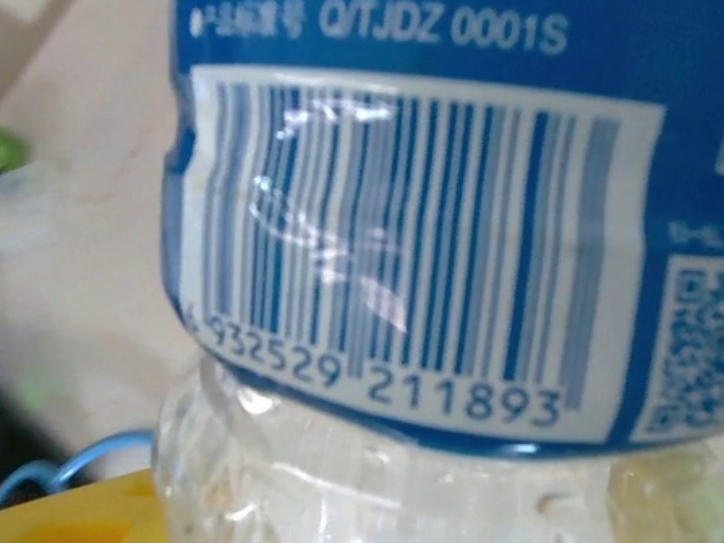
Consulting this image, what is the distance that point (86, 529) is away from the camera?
0.075m

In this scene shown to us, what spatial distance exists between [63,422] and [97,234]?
0.140 metres

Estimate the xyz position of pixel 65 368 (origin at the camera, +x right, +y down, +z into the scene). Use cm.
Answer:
(-21.0, 6.9, 47.1)

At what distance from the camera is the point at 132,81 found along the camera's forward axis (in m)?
0.546

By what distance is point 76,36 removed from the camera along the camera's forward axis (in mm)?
604

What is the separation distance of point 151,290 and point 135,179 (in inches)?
3.97

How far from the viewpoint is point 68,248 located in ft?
1.678

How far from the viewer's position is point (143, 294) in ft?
1.511

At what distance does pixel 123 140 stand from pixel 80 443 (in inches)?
9.28

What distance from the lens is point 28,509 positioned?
0.076 metres

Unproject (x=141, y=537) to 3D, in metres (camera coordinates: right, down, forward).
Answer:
(-0.023, 0.028, 0.070)

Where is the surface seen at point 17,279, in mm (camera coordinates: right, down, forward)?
(-273, 6, 526)

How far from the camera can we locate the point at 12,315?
51.5 centimetres

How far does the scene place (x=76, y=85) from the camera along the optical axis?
578 millimetres

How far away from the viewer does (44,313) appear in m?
0.499
